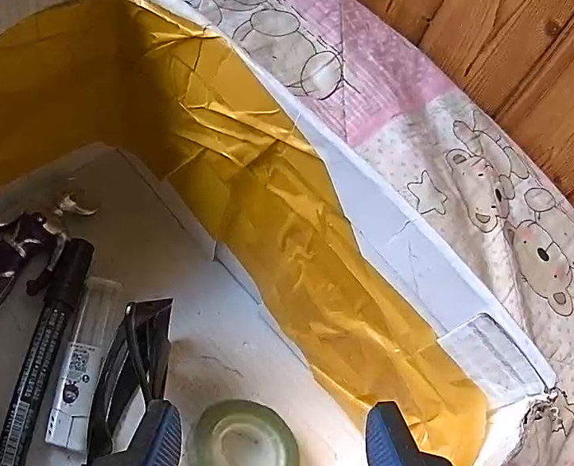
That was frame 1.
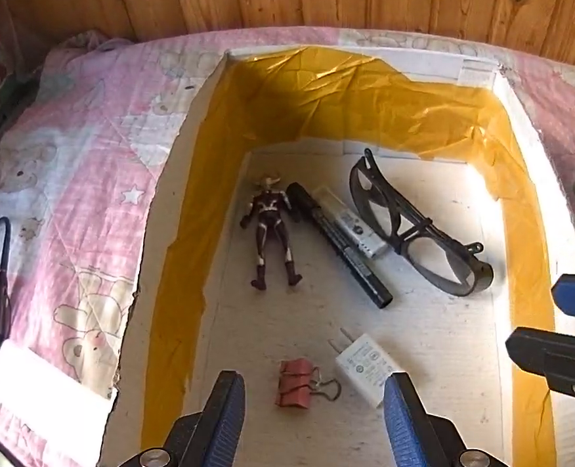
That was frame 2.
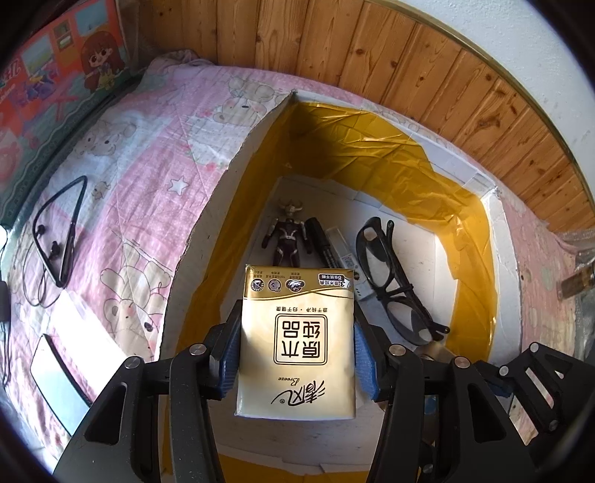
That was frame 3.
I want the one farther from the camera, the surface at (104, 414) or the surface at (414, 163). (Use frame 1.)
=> The surface at (414, 163)
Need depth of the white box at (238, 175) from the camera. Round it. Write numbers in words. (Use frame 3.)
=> Thirteen centimetres
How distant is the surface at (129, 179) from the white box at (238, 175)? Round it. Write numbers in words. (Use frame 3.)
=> Twenty-one centimetres
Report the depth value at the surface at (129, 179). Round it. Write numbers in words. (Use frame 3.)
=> Twenty-three centimetres
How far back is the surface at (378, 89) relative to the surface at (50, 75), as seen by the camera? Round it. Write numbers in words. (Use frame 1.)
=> Fifteen centimetres
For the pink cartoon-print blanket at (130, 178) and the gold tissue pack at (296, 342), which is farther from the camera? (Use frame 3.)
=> The pink cartoon-print blanket
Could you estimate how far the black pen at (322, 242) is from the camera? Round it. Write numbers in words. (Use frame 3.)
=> Twenty-two centimetres
